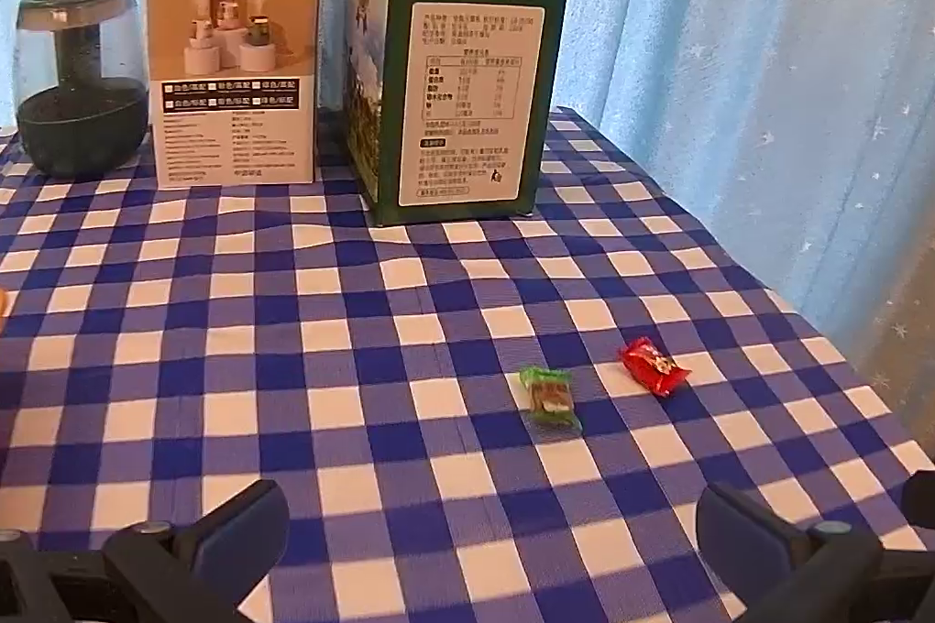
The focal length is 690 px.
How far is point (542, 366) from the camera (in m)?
0.402
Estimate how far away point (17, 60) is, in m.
0.446
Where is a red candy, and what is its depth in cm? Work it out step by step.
Pixel: (641, 357)
Edges: (627, 346), (675, 387)
Apparent span = sqrt((675 - 627)^2 + (387 - 346)^2) = 63 px
True span ≈ 3.8 cm
Depth = focal length * true span / apparent span = 690 * 3.8 / 63 = 41.6 cm
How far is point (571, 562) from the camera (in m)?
0.298
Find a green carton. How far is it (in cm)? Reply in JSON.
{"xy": [453, 27], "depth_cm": 42.2}
